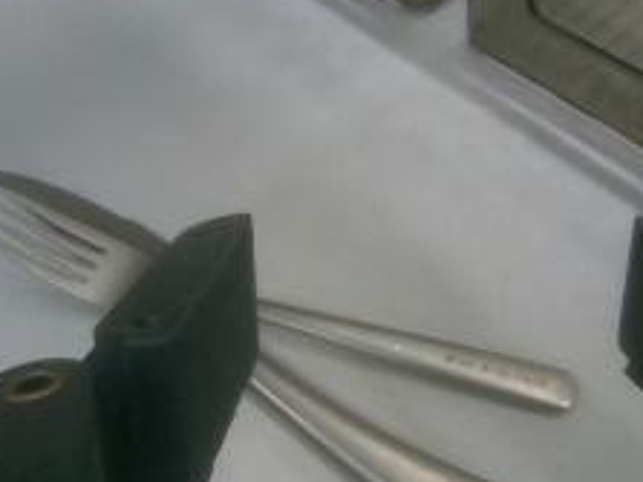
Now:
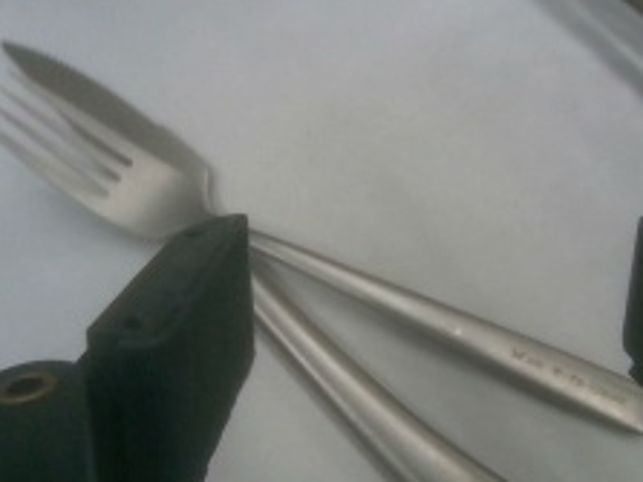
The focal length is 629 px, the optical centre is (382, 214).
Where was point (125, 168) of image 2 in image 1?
[101, 257]
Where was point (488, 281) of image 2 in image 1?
[420, 304]
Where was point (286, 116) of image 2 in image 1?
[236, 196]
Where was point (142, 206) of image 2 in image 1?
[116, 286]
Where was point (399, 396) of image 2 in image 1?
[353, 411]
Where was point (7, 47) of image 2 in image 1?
out of view
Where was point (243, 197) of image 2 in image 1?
hidden
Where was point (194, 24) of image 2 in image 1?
[152, 133]
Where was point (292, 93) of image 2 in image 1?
[240, 177]
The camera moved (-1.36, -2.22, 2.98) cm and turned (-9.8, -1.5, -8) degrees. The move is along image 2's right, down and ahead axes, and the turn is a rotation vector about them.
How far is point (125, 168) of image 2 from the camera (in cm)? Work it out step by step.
In image 1: (101, 257)
Lens distortion: small
With the camera's turn undone = (101, 257) rotated by (9.8, 1.5, 8) degrees = (123, 111)
Shift in y = 111 - 168 = -57 px
Pixels from centre = 111 - 214 = -103 px
Depth = (focal length * move down - pixels from centre * move ahead) / shift = (629 * (-2.22) - (-103) * 2.98) / (-57) = (-1396.38 - (-306.94)) / (-57) = -1089.44 / (-57) = 19.1 cm
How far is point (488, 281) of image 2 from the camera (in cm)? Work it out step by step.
In image 1: (420, 304)
Lens distortion: small
With the camera's turn undone = (420, 304) rotated by (9.8, 1.5, 8) degrees = (431, 202)
Shift in y = 202 - 281 = -79 px
Pixels from centre = 202 - 214 = -12 px
Depth = (focal length * move down - pixels from centre * move ahead) / shift = (629 * (-2.22) - (-12) * 2.98) / (-79) = (-1396.38 - (-35.76)) / (-79) = -1360.62 / (-79) = 17.2 cm
